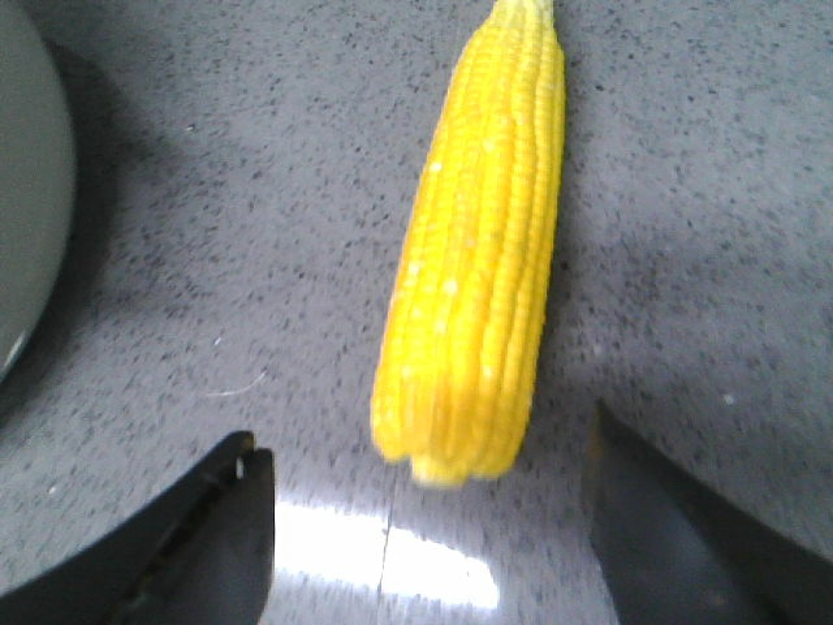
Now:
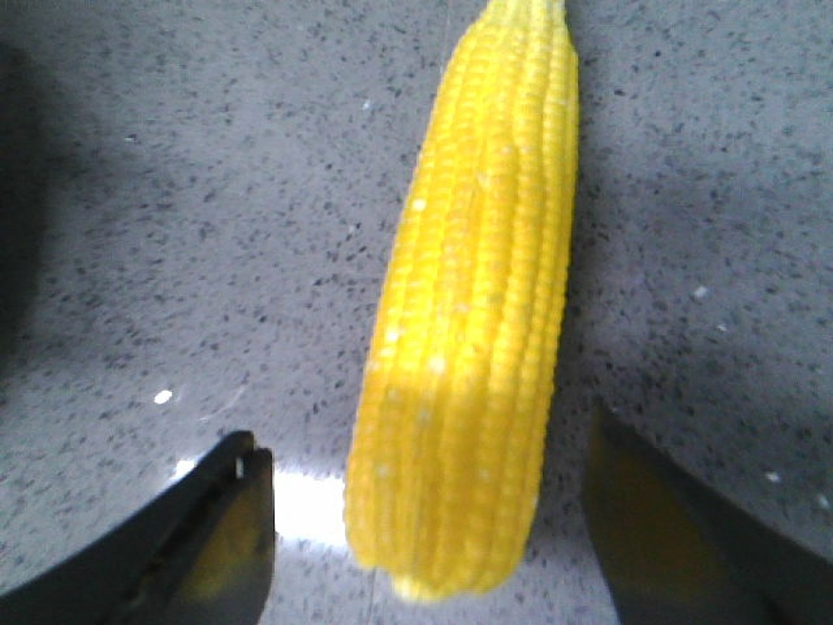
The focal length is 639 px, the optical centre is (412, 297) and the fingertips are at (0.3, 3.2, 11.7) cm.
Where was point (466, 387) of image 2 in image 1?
[473, 304]
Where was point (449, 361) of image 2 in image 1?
[460, 283]
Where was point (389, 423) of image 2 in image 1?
[412, 336]
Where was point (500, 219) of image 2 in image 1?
[501, 174]
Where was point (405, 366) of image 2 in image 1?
[425, 290]
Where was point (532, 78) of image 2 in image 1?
[527, 67]
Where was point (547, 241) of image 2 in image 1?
[538, 194]
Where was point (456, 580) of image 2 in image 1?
[465, 458]
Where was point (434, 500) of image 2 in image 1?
[447, 392]
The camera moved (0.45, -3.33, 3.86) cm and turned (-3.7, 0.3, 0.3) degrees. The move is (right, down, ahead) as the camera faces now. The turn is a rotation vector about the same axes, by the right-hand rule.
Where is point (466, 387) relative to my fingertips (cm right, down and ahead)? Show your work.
In image 1: (473, 304)
Lens distortion: small
Without the rotation = (473, 304) rotated by (3.7, -0.3, -0.3) degrees = (470, 262)
Shift in y = 262 - 387 = -125 px
Pixels from centre = 262 - 297 = -35 px
Depth = (focal length * move down - pixels from centre * move ahead) / shift = (639 * (-3.33) - (-35) * 3.86) / (-125) = (-2127.87 - (-135.1)) / (-125) = -1992.77 / (-125) = 15.9 cm
Right of the camera = (x - centre x) * depth / focal length = (466 - 412) * 15.9 / 639 = 1.3 cm
Down from the camera = (y - centre y) * depth / focal length = (387 - 297) * 15.9 / 639 = 2.2 cm
Offset = (right, down, depth) - fingertips = (1.3, 2.2, 15.9) - (0.3, 3.2, 11.7) = (1.0, -1.0, 4.2) cm
Would closing now pinch that exact spot? no
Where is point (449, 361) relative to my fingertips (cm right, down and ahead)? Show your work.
In image 1: (460, 283)
Lens distortion: small
Without the rotation = (460, 283) rotated by (3.7, -0.3, -0.3) degrees = (457, 241)
Shift in y = 241 - 361 = -120 px
Pixels from centre = 241 - 297 = -56 px
Depth = (focal length * move down - pixels from centre * move ahead) / shift = (639 * (-3.33) - (-56) * 3.86) / (-120) = (-2127.87 - (-216.16)) / (-120) = -1911.71 / (-120) = 15.9 cm
Right of the camera = (x - centre x) * depth / focal length = (449 - 412) * 15.9 / 639 = 0.9 cm
Down from the camera = (y - centre y) * depth / focal length = (361 - 297) * 15.9 / 639 = 1.6 cm
Offset = (right, down, depth) - fingertips = (0.9, 1.6, 15.9) - (0.3, 3.2, 11.7) = (0.6, -1.6, 4.2) cm
Would closing now pinch that exact spot? no
